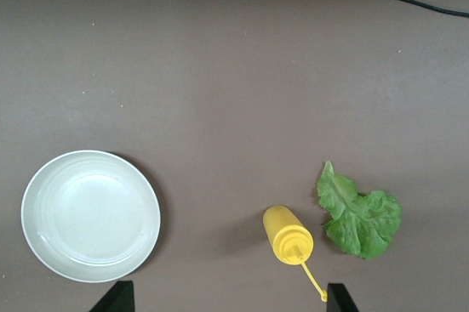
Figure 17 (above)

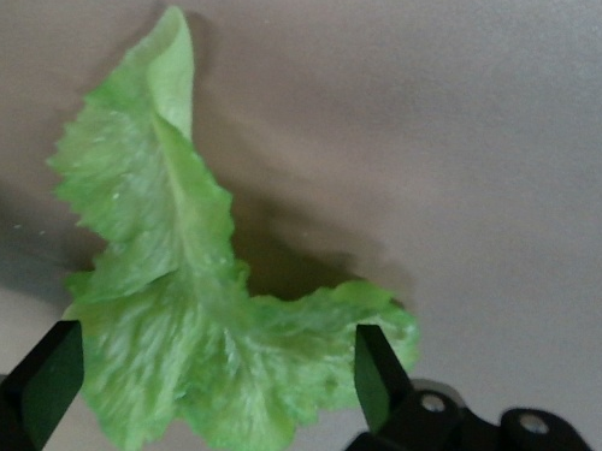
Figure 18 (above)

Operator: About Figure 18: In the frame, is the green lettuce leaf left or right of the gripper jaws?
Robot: left
